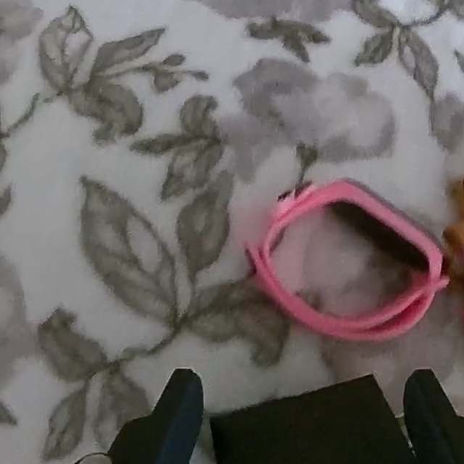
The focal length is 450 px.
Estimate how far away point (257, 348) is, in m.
0.15
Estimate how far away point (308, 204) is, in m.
0.15
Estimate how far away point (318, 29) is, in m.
0.18
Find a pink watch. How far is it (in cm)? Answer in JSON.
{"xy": [372, 214], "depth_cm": 15.0}
